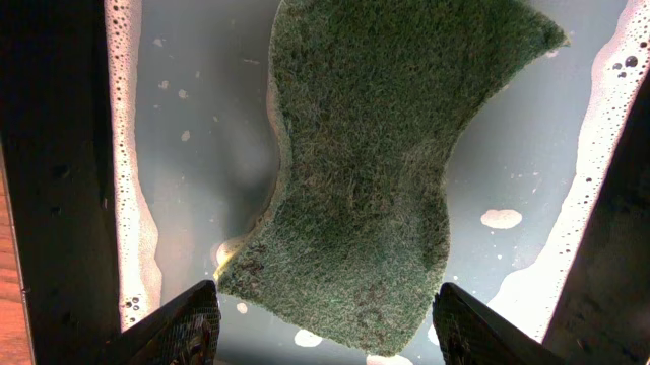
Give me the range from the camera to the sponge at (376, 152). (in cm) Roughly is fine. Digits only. 9
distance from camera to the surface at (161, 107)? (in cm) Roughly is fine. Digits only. 11
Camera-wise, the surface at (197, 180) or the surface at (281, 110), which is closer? surface at (281, 110)
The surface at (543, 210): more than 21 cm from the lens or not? Nope
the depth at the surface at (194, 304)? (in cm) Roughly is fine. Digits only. 8
